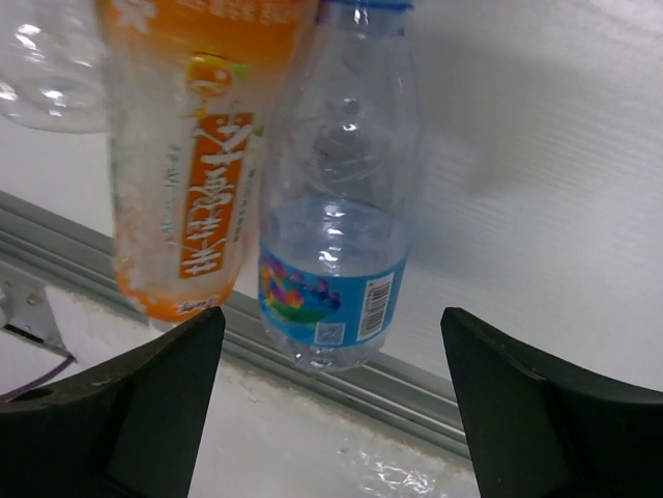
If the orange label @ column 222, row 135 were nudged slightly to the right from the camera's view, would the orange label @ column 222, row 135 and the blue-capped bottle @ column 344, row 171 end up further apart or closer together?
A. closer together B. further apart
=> A
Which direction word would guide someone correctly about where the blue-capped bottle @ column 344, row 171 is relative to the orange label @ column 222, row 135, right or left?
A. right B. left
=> A
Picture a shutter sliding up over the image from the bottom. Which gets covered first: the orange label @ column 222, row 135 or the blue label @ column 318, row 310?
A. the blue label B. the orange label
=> A
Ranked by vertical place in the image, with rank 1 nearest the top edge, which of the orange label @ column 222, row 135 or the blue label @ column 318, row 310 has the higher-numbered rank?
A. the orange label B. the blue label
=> B
